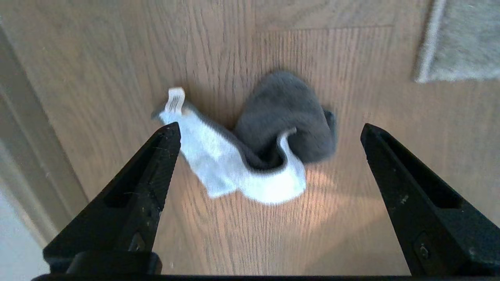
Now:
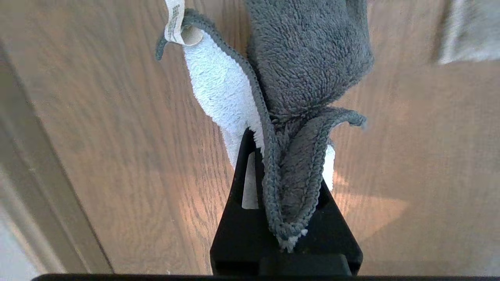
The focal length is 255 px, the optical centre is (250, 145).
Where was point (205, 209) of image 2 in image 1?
[206, 208]
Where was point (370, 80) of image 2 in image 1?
[356, 95]
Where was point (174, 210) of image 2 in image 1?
[178, 209]
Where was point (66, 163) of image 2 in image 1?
[77, 167]
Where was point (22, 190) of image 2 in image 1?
[40, 193]
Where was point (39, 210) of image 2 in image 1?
[55, 211]
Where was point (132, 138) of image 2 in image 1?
[139, 145]
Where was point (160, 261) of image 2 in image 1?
[164, 255]
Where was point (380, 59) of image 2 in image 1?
[365, 77]
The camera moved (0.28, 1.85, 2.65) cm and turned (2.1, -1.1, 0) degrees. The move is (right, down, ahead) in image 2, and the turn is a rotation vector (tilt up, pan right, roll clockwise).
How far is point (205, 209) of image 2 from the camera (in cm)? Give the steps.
Match in image 1: (206, 208)
Lens distortion: small
With the camera's turn undone = (206, 208) rotated by (-2.1, 1.1, 0) degrees = (211, 218)
Parallax in y = 218 - 209 = 9 px, too small to triangulate
Estimated depth: about 33.0 cm
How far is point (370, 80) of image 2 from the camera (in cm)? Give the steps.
Match in image 1: (356, 95)
Lens distortion: small
With the camera's turn undone = (356, 95) rotated by (-2.1, 1.1, 0) degrees = (361, 104)
Parallax in y = 104 - 80 = 24 px
Pixels from centre = 104 - 145 = -41 px
Depth = (focal length * move down - pixels from centre * move ahead) / parallax = (255 * 1.85 - (-41) * 2.65) / 24 = (471.75 - (-108.65)) / 24 = 580.4 / 24 = 24.2 cm
